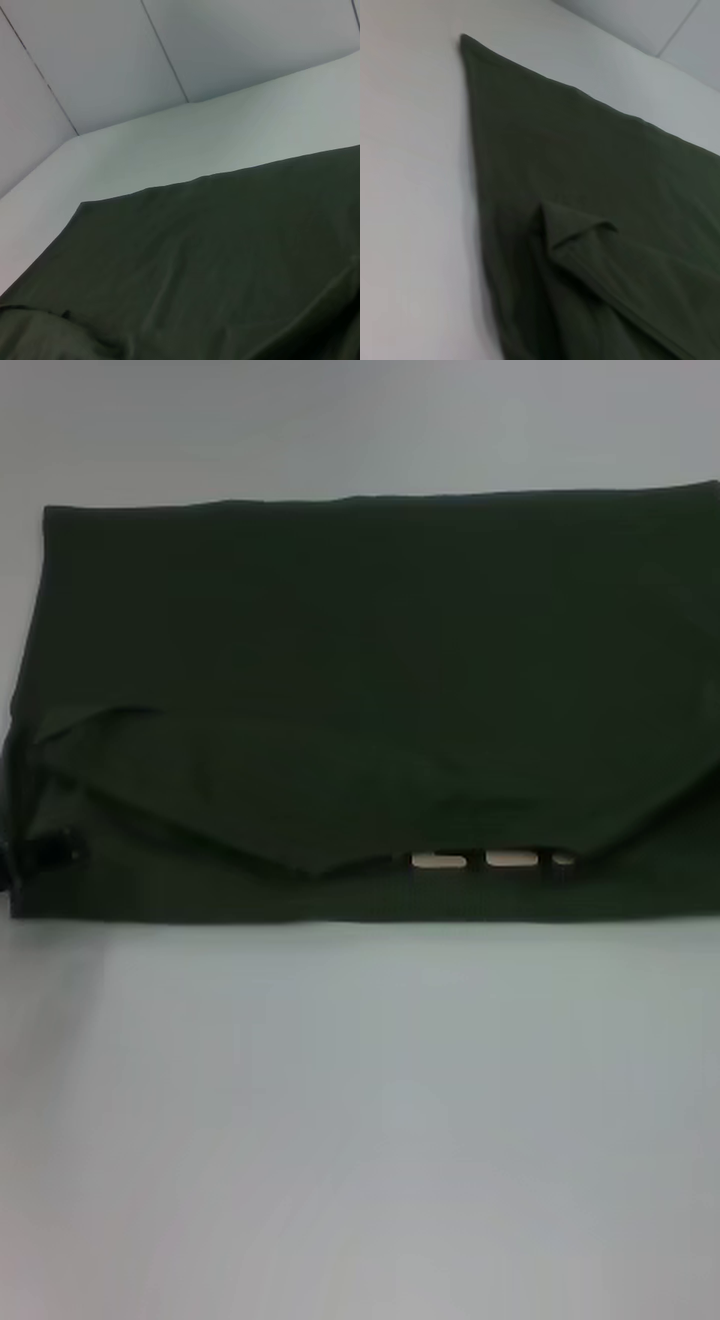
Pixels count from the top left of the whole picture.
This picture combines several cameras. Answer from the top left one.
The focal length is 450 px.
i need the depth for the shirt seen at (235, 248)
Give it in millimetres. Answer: roughly 485 mm
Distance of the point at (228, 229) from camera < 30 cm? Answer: no
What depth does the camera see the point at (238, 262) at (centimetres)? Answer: roughly 46.3 cm
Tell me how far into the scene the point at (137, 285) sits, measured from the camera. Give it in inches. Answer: roughly 20.1 in
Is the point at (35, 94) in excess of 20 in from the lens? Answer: yes
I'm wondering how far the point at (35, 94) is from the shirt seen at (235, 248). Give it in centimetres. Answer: roughly 85.2 cm
